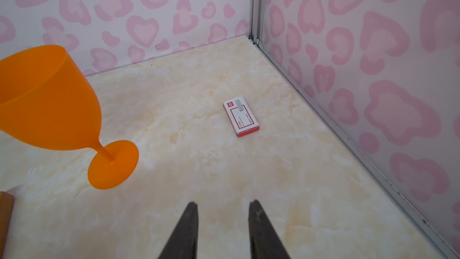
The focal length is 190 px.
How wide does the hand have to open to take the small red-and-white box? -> 41 millimetres
